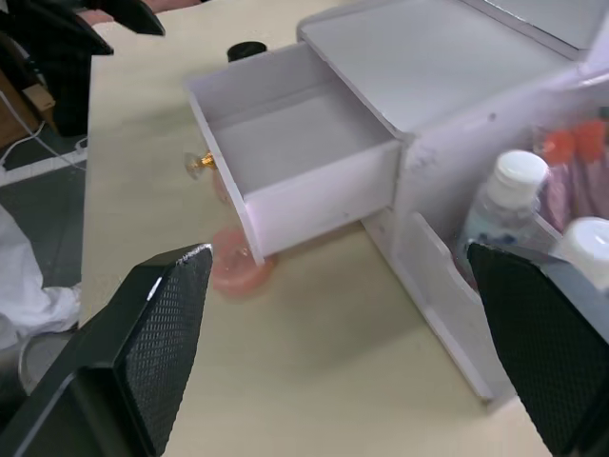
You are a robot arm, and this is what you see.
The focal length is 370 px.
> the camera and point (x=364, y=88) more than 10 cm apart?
Yes.
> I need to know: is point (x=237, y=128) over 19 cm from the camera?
Yes.
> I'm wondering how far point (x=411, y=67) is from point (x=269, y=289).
19.5 cm.
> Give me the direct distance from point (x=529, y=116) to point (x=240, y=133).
21.4 cm.
